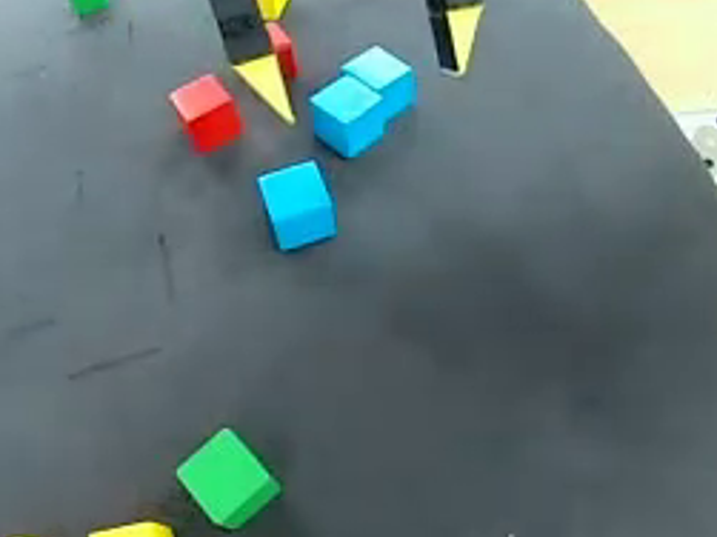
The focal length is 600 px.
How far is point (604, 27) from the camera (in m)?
0.362
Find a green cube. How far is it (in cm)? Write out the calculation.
Pixel: (227, 481)
Endpoints: (200, 450), (256, 515)
Span in pixels = sqrt((256 - 200)^2 + (515 - 450)^2) = 86 px
True span ≈ 3.6 cm
Depth = focal length * true span / span in pixels = 600 * 3.6 / 86 = 25.1 cm
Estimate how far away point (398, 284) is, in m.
0.301
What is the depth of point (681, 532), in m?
0.240
